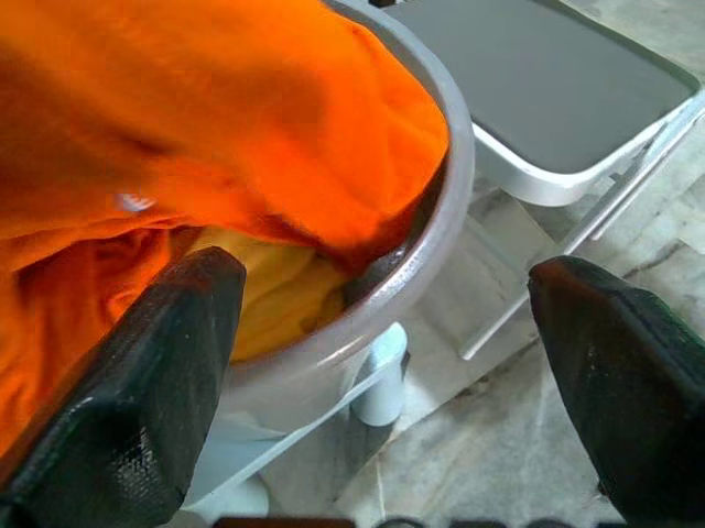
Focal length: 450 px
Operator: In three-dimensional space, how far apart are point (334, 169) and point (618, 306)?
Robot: 12.9 centimetres
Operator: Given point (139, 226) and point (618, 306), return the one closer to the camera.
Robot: Point (618, 306)
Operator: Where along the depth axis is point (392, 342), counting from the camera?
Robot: 52.1 centimetres
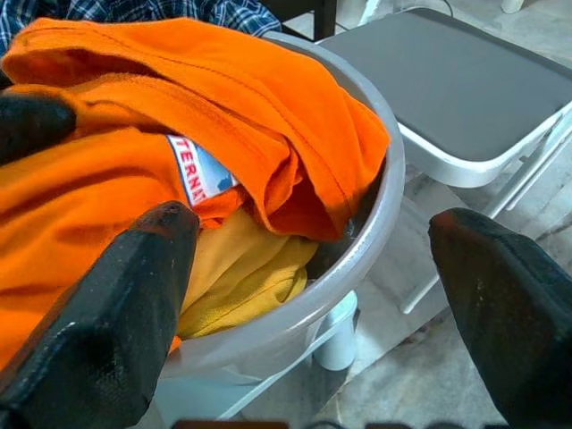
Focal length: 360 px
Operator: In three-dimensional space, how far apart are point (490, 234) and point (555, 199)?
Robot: 113.4 centimetres
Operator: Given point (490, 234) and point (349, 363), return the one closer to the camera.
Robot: Point (490, 234)
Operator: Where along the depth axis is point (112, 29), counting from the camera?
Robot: 19.3 centimetres
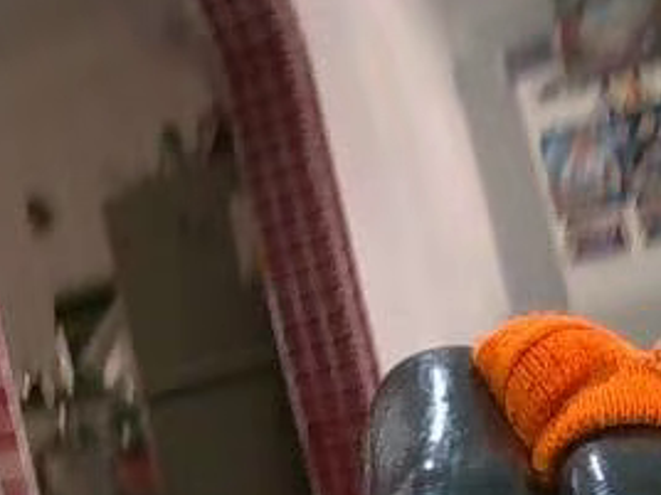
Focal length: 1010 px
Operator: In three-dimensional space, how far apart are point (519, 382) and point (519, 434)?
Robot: 0.5 centimetres
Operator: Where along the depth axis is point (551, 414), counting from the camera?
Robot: 7.8 centimetres
